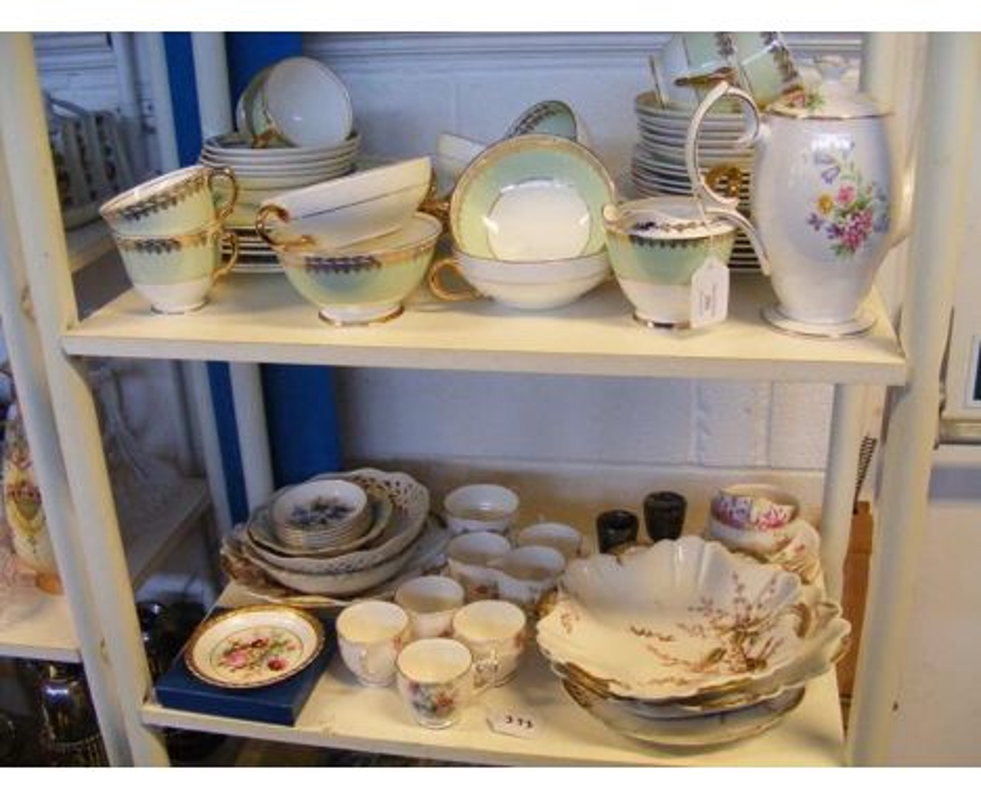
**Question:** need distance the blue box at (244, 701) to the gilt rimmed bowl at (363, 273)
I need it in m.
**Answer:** Measured point to point, the blue box at (244, 701) and the gilt rimmed bowl at (363, 273) are 0.38 m apart.

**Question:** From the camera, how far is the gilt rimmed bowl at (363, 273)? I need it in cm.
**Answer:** Seen from the camera, the gilt rimmed bowl at (363, 273) lies at a depth of 131 cm.

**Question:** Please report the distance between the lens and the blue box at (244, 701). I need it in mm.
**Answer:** In camera coordinates, the blue box at (244, 701) has a depth of 1451 mm.

